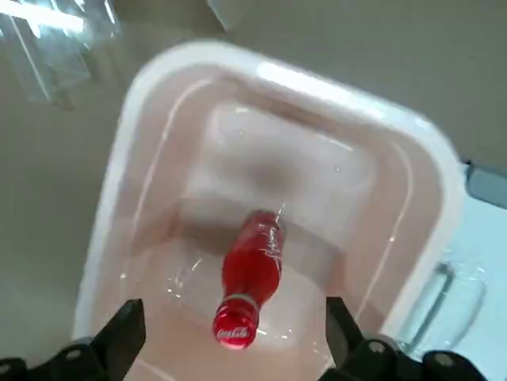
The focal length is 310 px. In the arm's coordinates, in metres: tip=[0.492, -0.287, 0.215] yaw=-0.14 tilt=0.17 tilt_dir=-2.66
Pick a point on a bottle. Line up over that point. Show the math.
Bottle: at (252, 263)
Spot straight below the gripper: (272, 201)
Gap right in the picture ≈ -0.006 m
Gap up in the picture ≈ -0.021 m
Picture right, in the arm's axes = (cos(yaw), sin(yaw)) = (cos(-0.14), sin(-0.14)) = (0.990, -0.140)
Picture up, in the arm's axes = (-sin(yaw), cos(yaw)) = (0.140, 0.990)
Move = gap right × picture right + gap up × picture up = -0.006 × (0.990, -0.140) + (-0.021) × (0.140, 0.990) = (-0.009, -0.020) m
Target = tip + move = (0.492, -0.287) + (-0.009, -0.020) = (0.483, -0.307) m
Length of the move = √((-0.009)² + (-0.020)²) = 0.022 m
Lined up already (within 0.02 m)? 0.022 ≥ 0.02, so no
